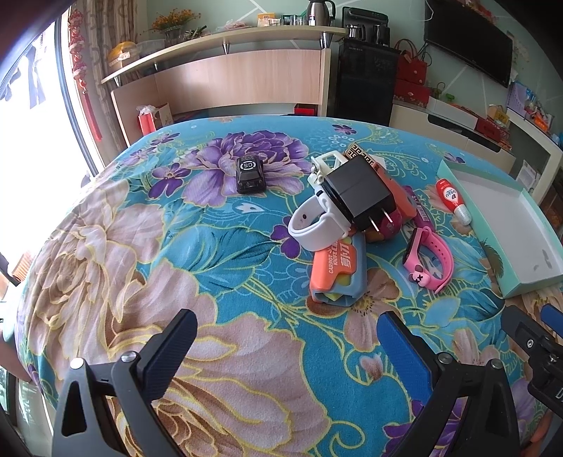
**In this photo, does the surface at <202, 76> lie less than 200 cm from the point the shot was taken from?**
Yes

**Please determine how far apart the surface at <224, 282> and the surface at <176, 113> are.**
I get 171.4 cm.

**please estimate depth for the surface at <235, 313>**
Close to 14.5 cm.

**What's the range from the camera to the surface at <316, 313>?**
It's roughly 14.6 cm from the lens.

